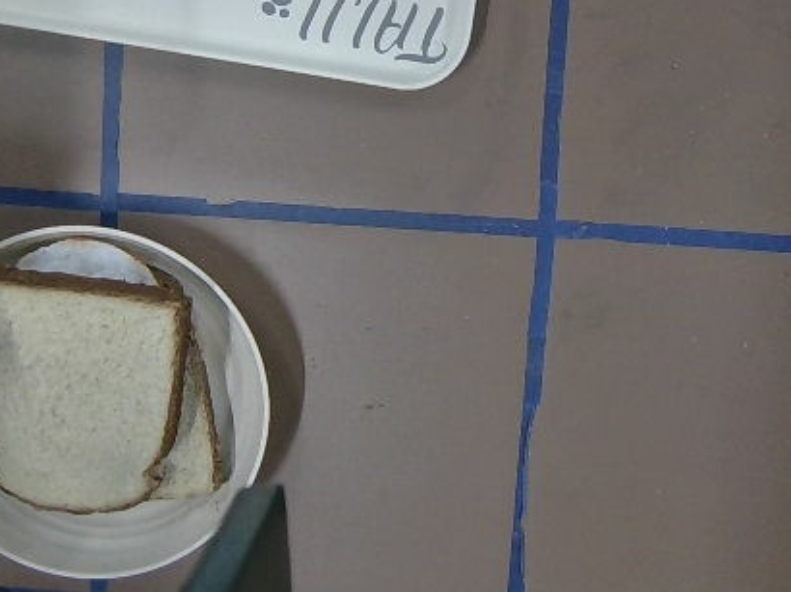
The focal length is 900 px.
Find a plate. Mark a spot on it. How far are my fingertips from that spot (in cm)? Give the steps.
Where the fingertips would meet: pixel (554, 500), depth ≈ 16.0 cm
Plate: pixel (130, 542), depth ≈ 51.3 cm
Forward = object depth - fingertip depth = 51.3 - 16.0 = 35.3 cm
Right of the fingertips ≈ -21.7 cm
Down from the fingertips ≈ 15.2 cm
Total distance = sqrt(forward^2 + right^2 + down^2) = sqrt(35.3^2 + (-21.7)^2 + 15.2^2) = 44.1 cm
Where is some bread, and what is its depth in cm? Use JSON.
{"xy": [80, 398], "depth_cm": 47.4}
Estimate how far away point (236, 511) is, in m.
0.134
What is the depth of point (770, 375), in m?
0.511
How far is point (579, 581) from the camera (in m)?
0.524
